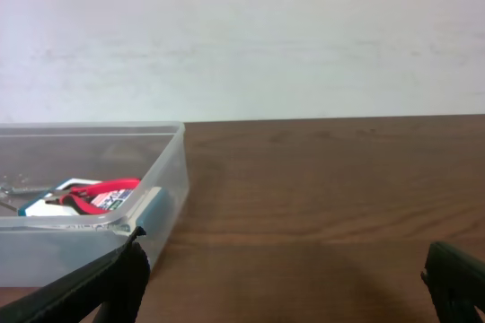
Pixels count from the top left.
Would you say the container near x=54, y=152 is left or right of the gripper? left
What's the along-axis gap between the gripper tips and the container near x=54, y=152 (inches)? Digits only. 11.7
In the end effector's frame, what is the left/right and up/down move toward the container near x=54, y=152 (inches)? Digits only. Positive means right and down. -12.7, 3.4
